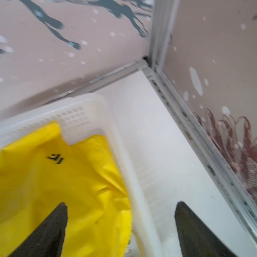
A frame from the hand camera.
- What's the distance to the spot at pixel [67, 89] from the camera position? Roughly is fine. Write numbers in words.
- Thirty-nine centimetres
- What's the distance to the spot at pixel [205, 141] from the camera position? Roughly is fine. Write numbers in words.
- Thirty-eight centimetres
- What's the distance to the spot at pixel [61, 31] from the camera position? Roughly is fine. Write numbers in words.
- Twenty-seven centimetres
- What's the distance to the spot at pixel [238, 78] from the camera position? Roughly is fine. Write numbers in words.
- Twenty-four centimetres
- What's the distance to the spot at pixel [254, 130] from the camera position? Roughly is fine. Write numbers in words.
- Twenty-six centimetres
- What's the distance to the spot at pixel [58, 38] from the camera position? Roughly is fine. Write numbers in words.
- Twenty-eight centimetres
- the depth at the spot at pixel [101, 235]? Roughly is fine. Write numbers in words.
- Nineteen centimetres
